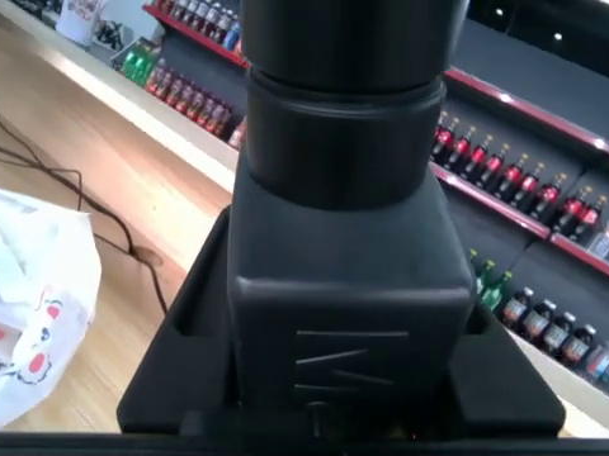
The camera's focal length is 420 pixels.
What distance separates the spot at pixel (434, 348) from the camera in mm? That's 67 millimetres.
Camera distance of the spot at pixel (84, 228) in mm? I'd say 370 millimetres.
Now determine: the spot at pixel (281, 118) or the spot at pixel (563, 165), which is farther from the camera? Looks like the spot at pixel (563, 165).
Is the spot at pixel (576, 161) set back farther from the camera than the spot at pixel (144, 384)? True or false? True
